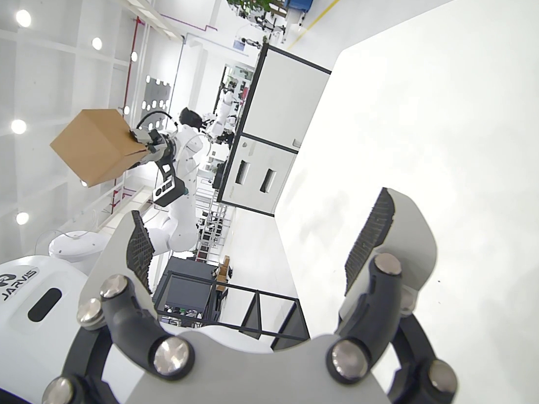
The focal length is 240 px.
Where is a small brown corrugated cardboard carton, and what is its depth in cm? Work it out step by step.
Location: (96, 144)
Edges: (72, 170), (125, 122)
Size in pixels = √((125 - 72)² + (170 - 122)²) = 72 px
Real size ≈ 10.5 cm
Depth = focal length × real size / size in pixels = 240 × 10.5 / 72 = 35.0 cm
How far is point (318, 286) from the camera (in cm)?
46.5
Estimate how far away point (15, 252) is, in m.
4.093
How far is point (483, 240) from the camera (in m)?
0.203
